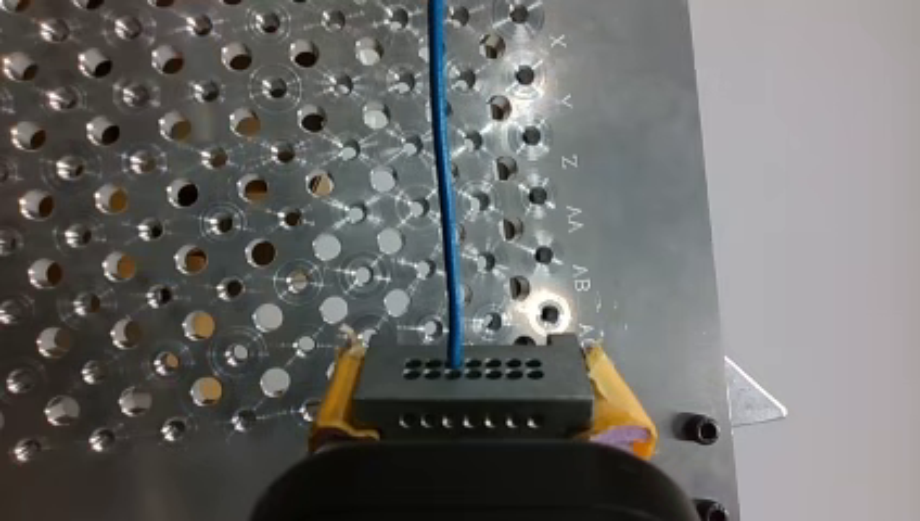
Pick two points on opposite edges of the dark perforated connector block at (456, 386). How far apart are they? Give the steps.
Real size ≈ 4.0 cm
Edge pixels: (359, 386), (589, 386)
Size in pixels = 589 - 359 = 230 px
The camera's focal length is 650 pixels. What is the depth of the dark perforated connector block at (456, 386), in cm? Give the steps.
Distance from the camera = focal length * real size / size in pixels = 650 * 4.0 / 230 = 11.3 cm
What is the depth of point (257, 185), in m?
0.203
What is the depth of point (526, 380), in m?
0.115
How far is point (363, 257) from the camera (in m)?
0.208
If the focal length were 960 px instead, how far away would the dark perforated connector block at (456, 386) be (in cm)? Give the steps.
Distance from the camera = focal length * real size / size in pixels = 960 * 4.0 / 230 = 16.7 cm
